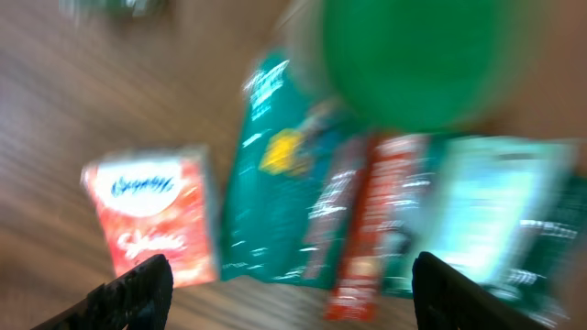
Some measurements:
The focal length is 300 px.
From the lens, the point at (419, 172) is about 0.188 meters away.
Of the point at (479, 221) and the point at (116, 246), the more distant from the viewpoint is the point at (479, 221).
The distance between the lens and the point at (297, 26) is 0.158 meters.
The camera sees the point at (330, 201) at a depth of 0.181 meters.
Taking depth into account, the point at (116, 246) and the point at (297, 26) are 0.146 meters apart.
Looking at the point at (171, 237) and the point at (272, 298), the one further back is the point at (272, 298).
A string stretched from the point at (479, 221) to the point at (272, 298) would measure 0.153 meters.
